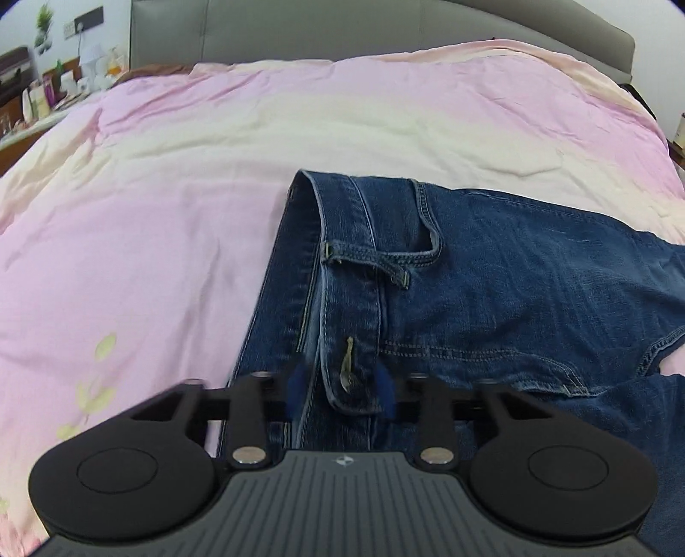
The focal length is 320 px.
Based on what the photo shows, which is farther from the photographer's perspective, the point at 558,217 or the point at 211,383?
the point at 558,217

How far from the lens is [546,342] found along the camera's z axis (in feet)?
0.628

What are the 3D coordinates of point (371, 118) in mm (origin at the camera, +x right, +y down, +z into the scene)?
(34, -232, 395)

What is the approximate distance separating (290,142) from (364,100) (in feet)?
0.611

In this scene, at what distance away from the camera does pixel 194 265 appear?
0.209 meters

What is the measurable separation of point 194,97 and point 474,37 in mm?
798

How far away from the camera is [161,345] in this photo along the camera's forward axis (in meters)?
0.166

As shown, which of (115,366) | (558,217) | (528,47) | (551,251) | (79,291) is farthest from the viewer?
(528,47)

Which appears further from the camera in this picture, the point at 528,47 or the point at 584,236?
the point at 528,47

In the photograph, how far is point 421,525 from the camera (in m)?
0.041

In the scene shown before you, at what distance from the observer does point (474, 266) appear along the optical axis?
22.6 centimetres

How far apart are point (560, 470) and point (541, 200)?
35.1 centimetres

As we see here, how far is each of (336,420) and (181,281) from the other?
14.0 centimetres

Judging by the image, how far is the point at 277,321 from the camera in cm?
18.3

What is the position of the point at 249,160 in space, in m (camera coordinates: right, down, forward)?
(-0.100, -0.130, 0.300)

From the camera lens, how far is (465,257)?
0.758ft

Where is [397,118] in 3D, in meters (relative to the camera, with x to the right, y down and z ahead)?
(0.072, -0.238, 0.405)

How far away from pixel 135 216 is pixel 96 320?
11.2 cm

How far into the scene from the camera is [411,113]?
423 millimetres

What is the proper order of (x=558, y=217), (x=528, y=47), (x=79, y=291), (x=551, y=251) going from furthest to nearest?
(x=528, y=47) > (x=558, y=217) > (x=551, y=251) > (x=79, y=291)

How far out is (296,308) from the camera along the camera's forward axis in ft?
0.619

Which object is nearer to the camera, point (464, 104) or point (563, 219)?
point (563, 219)

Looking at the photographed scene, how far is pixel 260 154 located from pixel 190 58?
30.14 inches
